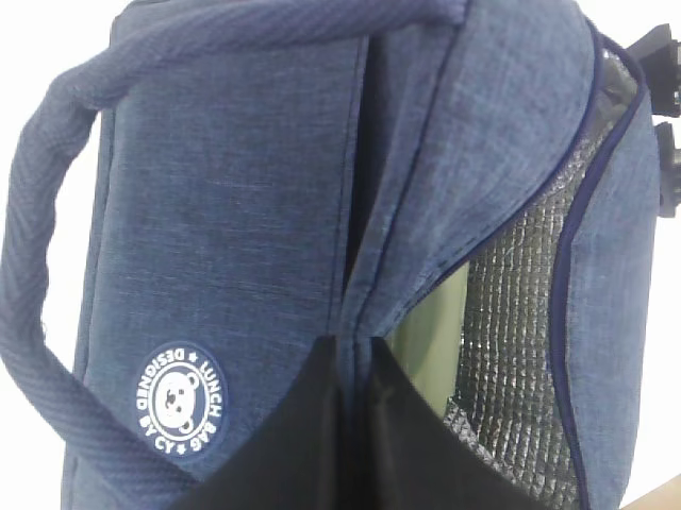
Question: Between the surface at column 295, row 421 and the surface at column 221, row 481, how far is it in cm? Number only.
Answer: 2

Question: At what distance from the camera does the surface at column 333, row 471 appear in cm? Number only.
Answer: 7

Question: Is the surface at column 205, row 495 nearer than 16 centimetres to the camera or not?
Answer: yep

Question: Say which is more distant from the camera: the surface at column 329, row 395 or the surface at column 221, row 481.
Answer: surface at column 329, row 395

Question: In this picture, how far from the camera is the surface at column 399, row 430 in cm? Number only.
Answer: 8

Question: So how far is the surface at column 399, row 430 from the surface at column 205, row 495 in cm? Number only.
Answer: 3

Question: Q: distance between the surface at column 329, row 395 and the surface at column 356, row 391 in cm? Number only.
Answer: 1

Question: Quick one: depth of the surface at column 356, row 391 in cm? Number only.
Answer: 10

